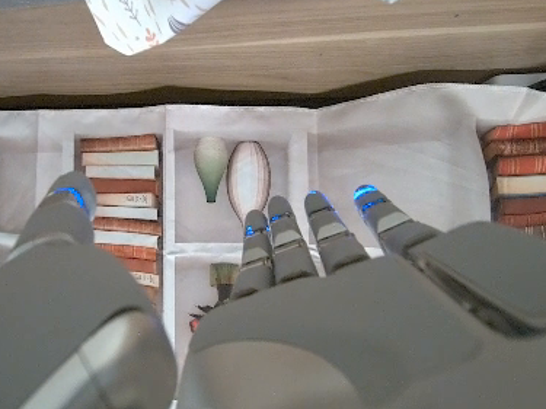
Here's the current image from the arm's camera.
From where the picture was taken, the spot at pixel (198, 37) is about 32 centimetres away.
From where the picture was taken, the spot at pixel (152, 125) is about 43 centimetres away.
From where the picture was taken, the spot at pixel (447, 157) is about 42 centimetres away.
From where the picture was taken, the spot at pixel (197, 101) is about 47 centimetres away.
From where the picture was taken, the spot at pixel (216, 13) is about 28 centimetres away.
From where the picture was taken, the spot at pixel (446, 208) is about 43 centimetres away.
